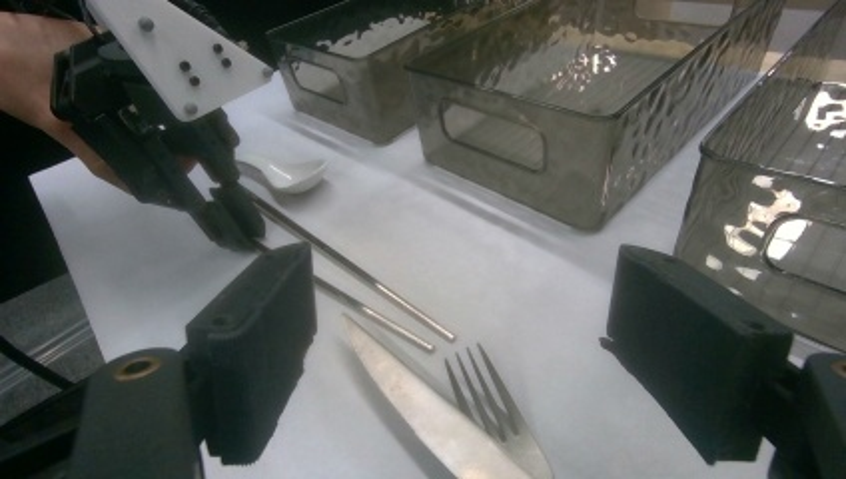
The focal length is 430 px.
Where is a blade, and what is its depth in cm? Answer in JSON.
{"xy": [461, 446], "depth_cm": 16.8}
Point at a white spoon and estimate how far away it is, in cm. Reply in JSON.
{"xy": [294, 176], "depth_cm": 33.9}
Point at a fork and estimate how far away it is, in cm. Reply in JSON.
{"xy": [503, 424], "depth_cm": 18.2}
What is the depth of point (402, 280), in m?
0.255
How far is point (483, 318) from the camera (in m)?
0.226
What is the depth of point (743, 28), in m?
0.284
